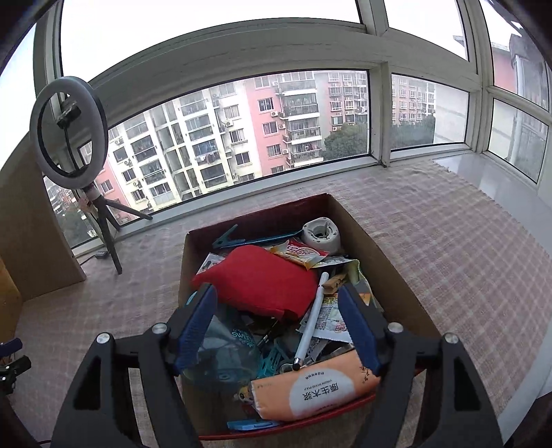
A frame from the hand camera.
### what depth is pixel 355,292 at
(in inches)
Looks like 3.9 inches.

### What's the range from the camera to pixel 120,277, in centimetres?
It's 39.2 centimetres away.

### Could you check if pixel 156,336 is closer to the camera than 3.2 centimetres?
no

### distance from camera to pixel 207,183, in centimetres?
About 55.6 centimetres.

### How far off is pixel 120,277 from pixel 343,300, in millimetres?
I get 502 millimetres.

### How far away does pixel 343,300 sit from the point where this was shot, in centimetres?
10.3 centimetres.

